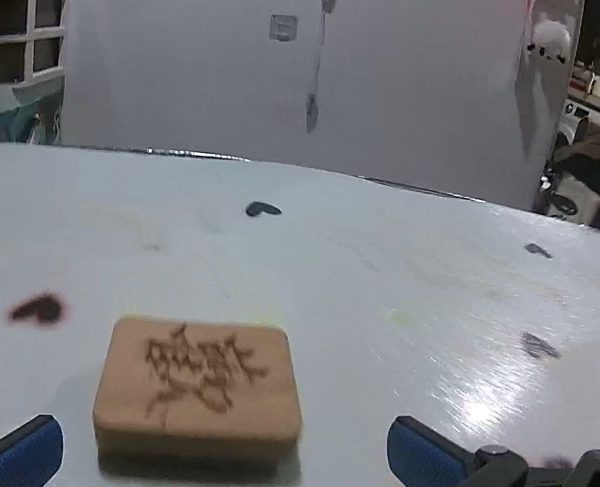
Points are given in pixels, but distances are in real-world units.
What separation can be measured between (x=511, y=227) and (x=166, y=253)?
13.20 inches

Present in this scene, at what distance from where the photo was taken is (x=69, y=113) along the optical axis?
100.5cm

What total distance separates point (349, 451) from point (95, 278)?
17.0 cm

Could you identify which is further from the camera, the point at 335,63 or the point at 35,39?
the point at 335,63

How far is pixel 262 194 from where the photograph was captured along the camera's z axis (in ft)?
1.368

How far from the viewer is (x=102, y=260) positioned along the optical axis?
0.281 m

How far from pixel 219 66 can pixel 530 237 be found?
762 mm

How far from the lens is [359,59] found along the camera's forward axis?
3.258 feet

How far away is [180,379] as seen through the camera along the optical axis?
177mm

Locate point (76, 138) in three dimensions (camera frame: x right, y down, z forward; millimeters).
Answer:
(-497, -251, 1028)

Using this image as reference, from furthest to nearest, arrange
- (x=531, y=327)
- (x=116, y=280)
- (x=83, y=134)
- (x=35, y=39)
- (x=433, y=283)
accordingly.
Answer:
(x=83, y=134) → (x=35, y=39) → (x=433, y=283) → (x=531, y=327) → (x=116, y=280)

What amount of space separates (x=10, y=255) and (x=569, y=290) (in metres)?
0.416

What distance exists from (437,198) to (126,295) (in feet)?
1.111

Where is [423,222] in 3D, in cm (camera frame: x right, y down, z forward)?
(10.8, -2.0, 42.3)

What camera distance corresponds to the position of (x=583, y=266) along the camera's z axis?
418 millimetres

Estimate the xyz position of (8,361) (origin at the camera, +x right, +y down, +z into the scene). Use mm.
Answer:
(-131, 52, 191)

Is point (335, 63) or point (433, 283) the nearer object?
point (433, 283)

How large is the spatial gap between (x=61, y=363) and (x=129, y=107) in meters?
0.927

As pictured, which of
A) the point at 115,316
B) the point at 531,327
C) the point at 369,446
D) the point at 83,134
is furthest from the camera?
the point at 83,134

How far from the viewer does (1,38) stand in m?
0.721

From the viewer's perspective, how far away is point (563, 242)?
0.460m

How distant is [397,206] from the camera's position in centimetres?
44.7

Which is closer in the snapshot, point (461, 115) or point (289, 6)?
point (289, 6)
